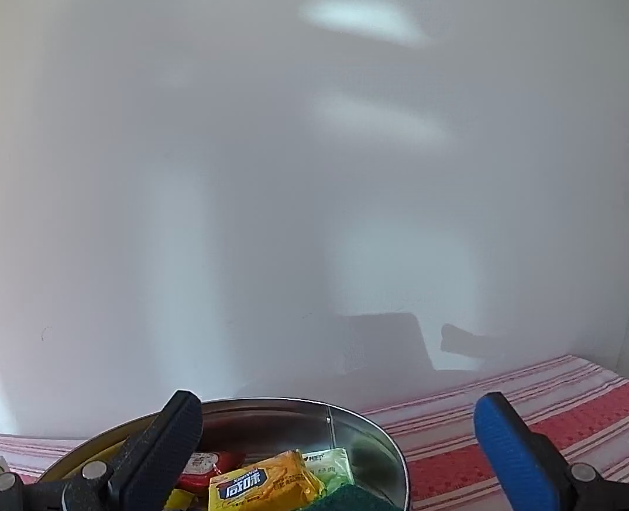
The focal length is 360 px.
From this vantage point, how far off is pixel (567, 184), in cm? 32.3 cm.
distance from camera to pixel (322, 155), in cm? 31.4 cm.
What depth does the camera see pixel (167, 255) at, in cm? 31.7 cm.
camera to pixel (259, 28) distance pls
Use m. 0.302 m.
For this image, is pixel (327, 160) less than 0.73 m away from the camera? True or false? True.
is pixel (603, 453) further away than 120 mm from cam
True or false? True.
